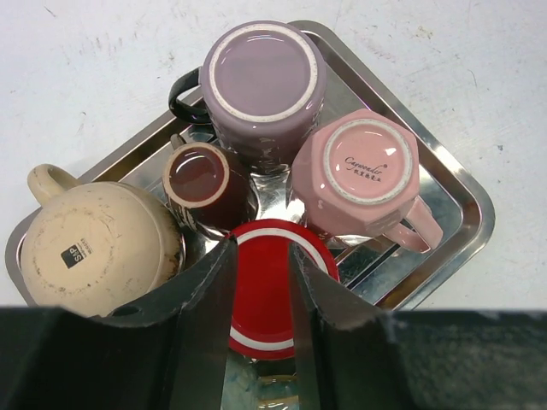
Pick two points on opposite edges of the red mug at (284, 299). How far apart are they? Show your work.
Real span ≈ 7.7 cm
Opposite edges: (282, 358), (287, 221)
Span in the image = √((287 − 282)² + (358 − 221)²) = 137 px
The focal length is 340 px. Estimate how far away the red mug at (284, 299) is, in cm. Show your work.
Depth = focal length × real span / span in the image = 340 × 7.7 / 137 = 19.1 cm
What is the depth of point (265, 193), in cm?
28.8
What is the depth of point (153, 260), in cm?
21.4
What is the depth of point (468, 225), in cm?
27.6
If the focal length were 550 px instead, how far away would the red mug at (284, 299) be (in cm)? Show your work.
Depth = focal length × real span / span in the image = 550 × 7.7 / 137 = 30.9 cm
